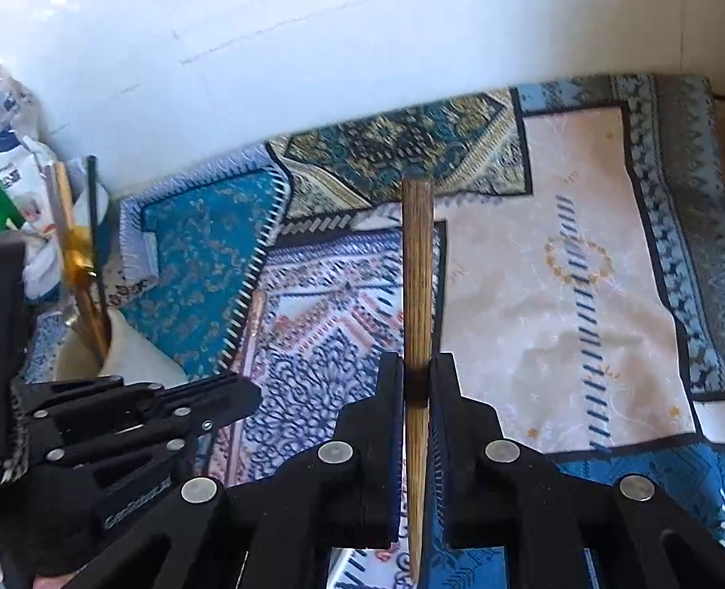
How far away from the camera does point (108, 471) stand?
0.418 feet

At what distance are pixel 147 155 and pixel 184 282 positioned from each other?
179mm

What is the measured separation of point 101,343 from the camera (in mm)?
306

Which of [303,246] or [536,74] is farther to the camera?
[303,246]

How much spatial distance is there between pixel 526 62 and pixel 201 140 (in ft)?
1.135

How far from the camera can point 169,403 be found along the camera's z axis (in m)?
0.185

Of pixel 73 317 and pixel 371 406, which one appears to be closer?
pixel 371 406

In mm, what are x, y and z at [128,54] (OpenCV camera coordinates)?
(-250, -237, 350)

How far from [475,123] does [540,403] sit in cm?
24.0

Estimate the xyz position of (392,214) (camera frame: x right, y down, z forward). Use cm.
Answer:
(2.6, -6.9, 37.2)

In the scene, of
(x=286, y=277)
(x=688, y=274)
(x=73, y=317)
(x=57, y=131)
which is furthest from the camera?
(x=57, y=131)

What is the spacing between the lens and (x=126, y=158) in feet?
1.578

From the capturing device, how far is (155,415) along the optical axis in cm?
17.9

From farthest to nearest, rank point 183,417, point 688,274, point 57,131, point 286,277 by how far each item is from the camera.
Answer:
point 57,131 > point 286,277 > point 688,274 > point 183,417

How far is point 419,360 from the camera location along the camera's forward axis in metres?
0.119

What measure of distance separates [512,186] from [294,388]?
247mm

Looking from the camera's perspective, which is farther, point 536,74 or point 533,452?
point 536,74

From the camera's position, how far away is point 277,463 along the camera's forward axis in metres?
0.287

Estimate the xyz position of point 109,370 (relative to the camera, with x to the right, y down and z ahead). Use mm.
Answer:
(-179, 56, 266)

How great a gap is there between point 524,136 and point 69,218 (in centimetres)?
38.9

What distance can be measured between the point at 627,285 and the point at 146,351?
14.25 inches

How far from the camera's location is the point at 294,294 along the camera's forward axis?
36.8 cm

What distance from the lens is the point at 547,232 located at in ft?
1.023
